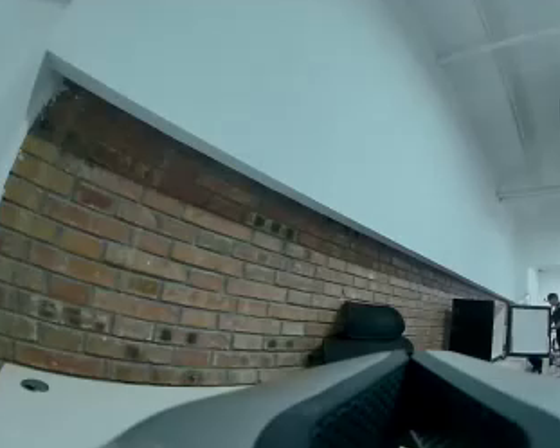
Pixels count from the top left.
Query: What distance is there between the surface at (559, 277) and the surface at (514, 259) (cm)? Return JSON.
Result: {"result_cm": 151}
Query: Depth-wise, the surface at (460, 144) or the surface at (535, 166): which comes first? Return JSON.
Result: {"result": "surface at (460, 144)"}
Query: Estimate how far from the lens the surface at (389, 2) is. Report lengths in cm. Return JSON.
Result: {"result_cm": 132}
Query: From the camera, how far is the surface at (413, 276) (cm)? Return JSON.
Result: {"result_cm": 156}
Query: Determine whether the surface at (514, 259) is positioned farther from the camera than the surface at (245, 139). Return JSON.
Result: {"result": true}
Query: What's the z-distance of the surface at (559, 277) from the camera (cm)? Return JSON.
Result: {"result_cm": 320}
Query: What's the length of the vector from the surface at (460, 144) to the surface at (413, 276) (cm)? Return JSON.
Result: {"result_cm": 128}
